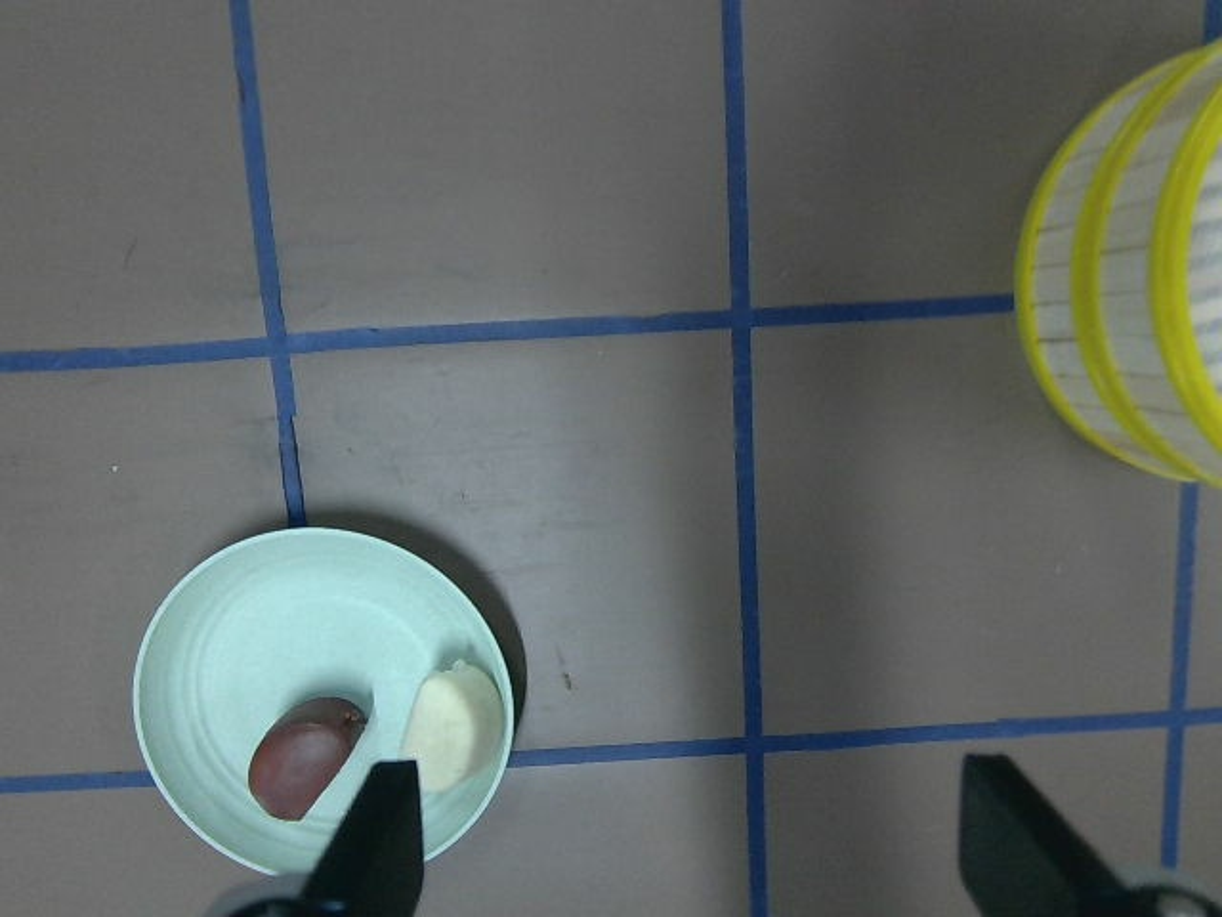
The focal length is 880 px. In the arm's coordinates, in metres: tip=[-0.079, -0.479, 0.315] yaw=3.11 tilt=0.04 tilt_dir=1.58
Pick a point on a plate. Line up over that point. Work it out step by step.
Plate: at (294, 616)
Where the gripper would land: (638, 481)
Gap right in the image: about -0.187 m
Gap up in the image: about -0.071 m
Image right, in the arm's axes = (cos(yaw), sin(yaw)) = (cos(3.11), sin(3.11)) = (-1.000, 0.032)
Image up, in the arm's axes = (-sin(yaw), cos(yaw)) = (-0.032, -1.000)
Move = gap right * image right + gap up * image up = -0.187 * (-1.000, 0.032) + (-0.071) * (-0.032, -1.000) = (0.189, 0.065) m
Target = tip + move = (-0.079, -0.479) + (0.189, 0.065) = (0.110, -0.414) m
Distance to move = sqrt(0.189^2 + 0.065^2) = 0.200 m
Lined up before moving (within 0.02 m)? 0.200 >= 0.02, so no
